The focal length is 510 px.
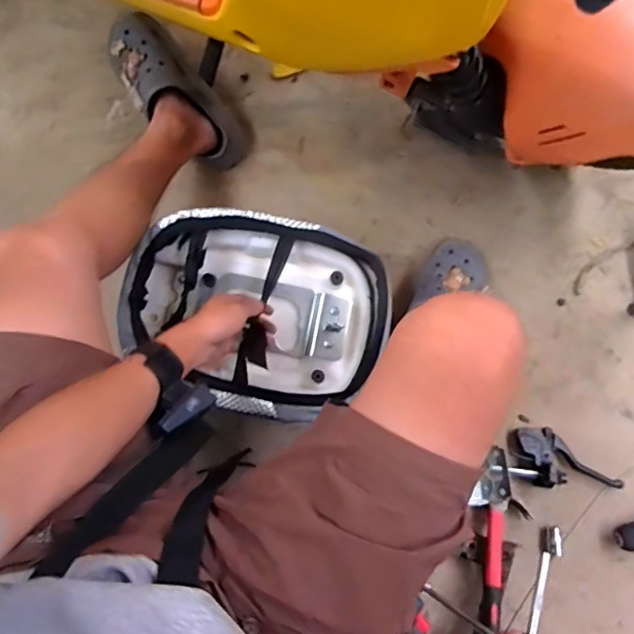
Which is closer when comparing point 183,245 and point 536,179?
point 183,245

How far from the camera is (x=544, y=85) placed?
55.2cm

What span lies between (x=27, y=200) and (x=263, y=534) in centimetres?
73.5

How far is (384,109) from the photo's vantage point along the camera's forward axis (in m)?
0.886

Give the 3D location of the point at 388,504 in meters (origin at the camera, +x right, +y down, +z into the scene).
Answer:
(0.050, 0.130, 0.354)

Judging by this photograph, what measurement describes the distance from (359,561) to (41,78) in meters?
0.932

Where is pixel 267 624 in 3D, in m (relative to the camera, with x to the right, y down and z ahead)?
(-0.038, 0.236, 0.391)

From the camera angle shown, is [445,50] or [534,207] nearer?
[445,50]

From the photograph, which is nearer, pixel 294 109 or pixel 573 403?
pixel 573 403

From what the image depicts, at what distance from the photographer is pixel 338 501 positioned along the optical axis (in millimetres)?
367

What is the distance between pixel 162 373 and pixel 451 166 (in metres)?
0.602

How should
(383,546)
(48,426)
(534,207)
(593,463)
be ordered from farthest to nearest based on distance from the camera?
(534,207)
(593,463)
(48,426)
(383,546)

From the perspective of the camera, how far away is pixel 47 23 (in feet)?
2.870

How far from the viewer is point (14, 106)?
2.833 ft

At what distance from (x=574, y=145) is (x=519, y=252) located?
0.259 meters

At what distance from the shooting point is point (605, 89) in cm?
53.7

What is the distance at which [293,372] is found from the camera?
73.3 centimetres

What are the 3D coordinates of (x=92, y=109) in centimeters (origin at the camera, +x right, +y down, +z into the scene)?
(-40.0, -36.9, 90.7)

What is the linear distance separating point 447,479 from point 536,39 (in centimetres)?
43.6

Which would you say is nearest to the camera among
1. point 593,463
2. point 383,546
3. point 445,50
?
point 383,546

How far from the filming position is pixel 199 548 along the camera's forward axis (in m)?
0.423

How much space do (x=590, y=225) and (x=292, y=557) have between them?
29.10 inches

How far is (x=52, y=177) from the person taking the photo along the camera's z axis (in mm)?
861
